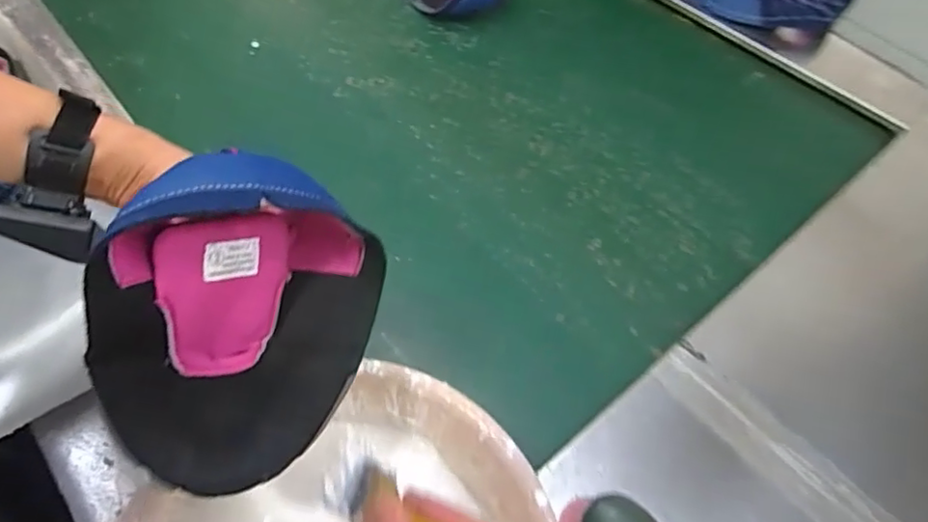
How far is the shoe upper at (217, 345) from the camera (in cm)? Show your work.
Opposite edges: (228, 150), (228, 496)
Real span: about 21.7 cm
Apparent span = 496 - 150 = 346 px
Focal length: about 620 px
Depth = focal length * real span / apparent span = 620 * 21.7 / 346 = 38.9 cm
